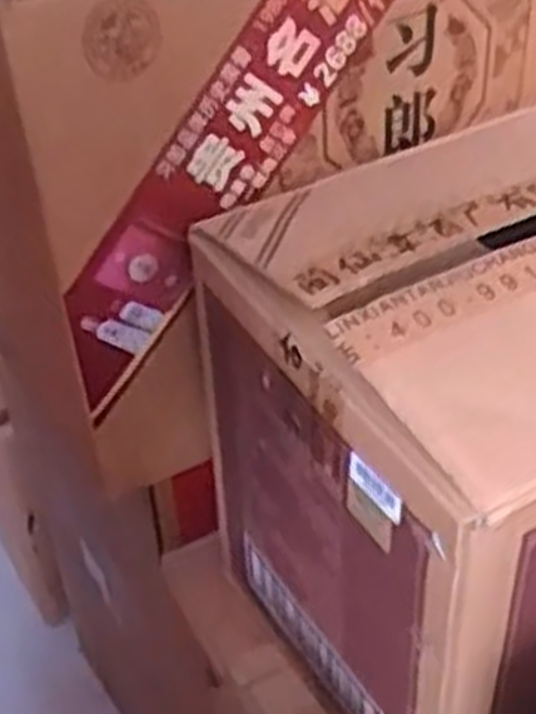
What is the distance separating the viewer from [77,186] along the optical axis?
555 millimetres

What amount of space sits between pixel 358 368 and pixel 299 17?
191mm

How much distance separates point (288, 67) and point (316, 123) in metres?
0.04

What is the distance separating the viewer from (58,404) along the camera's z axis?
2.093 feet

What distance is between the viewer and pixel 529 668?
1.655ft

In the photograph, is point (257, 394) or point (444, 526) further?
point (257, 394)

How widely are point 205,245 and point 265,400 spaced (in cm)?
8.2

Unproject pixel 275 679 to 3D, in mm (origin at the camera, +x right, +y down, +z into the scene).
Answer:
(5, 198, 672)

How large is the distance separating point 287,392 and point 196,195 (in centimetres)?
12.2

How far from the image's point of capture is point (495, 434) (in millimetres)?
424

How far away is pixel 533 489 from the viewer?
0.41 m

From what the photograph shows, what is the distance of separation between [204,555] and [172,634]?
33.8 centimetres

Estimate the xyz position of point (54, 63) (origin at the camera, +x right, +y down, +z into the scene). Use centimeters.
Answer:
(-9.0, -12.5, 49.5)

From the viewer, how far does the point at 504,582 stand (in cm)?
44.1

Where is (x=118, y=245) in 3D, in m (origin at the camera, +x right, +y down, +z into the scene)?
(-0.072, -0.054, 0.560)

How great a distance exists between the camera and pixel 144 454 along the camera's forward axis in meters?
0.65

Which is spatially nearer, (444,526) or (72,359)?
(444,526)

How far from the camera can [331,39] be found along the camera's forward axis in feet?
1.84

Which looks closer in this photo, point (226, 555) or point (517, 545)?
point (517, 545)

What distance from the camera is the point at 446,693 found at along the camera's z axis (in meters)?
0.49

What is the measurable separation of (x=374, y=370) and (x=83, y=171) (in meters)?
0.19

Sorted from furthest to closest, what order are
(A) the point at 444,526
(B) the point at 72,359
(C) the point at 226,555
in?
(C) the point at 226,555 > (B) the point at 72,359 > (A) the point at 444,526

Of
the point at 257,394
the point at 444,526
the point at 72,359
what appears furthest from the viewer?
the point at 72,359
